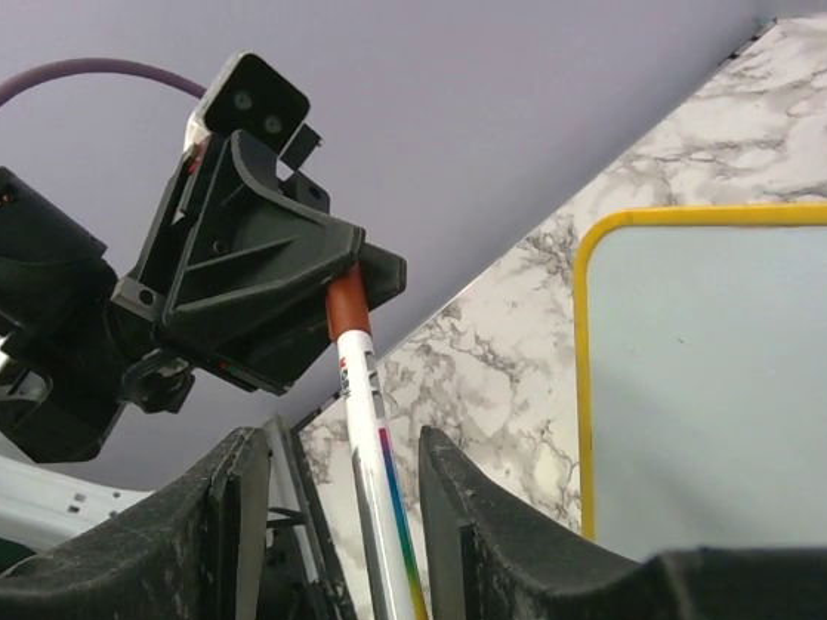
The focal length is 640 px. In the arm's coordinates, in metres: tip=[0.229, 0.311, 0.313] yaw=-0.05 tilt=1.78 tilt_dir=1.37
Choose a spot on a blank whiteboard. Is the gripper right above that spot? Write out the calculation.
Blank whiteboard: at (781, 321)
Spot straight below the gripper: (355, 453)
Offset right in the picture ≈ 0.105 m
Offset up in the picture ≈ 0.047 m
Picture right, in the arm's axes = (cos(yaw), sin(yaw)) = (cos(-0.05), sin(-0.05)) = (0.999, -0.050)
Picture up, in the arm's axes = (-sin(yaw), cos(yaw)) = (0.050, 0.999)
Move = offset right × picture right + offset up × picture up = 0.105 × (0.999, -0.050) + 0.047 × (0.050, 0.999) = (0.107, 0.042) m
Target = tip + move = (0.229, 0.311) + (0.107, 0.042) = (0.336, 0.353) m
Distance to move = √(0.107² + 0.042²) = 0.115 m
Lined up (within 0.02 m)? 0.115 ≥ 0.02, so no
